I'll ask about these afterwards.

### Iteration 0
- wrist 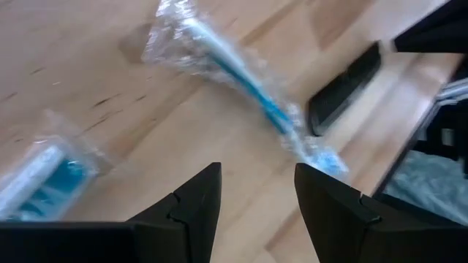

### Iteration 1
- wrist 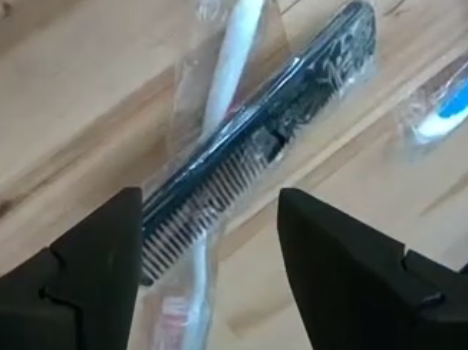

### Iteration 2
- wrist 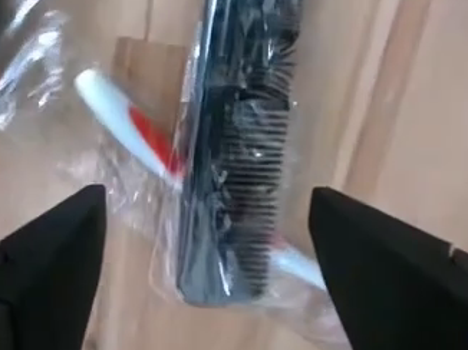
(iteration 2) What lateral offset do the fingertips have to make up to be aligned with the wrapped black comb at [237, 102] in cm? 1.0 cm to the right
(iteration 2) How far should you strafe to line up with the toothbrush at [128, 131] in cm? 2.2 cm to the left
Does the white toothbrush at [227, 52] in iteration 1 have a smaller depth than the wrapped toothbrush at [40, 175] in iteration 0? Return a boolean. false
